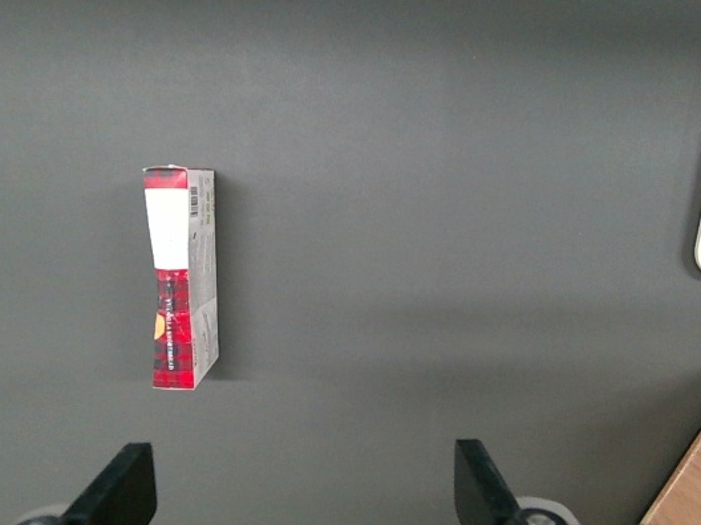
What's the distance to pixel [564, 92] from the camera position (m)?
0.516 m or so.
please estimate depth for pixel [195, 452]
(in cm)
Depth: 57.8 cm.
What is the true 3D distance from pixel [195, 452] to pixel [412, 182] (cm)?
My estimate is 38.8 cm.
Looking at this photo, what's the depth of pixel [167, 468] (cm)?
I'd say 60.2 cm.
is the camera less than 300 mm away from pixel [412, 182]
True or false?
false
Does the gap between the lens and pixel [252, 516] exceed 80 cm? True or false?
false
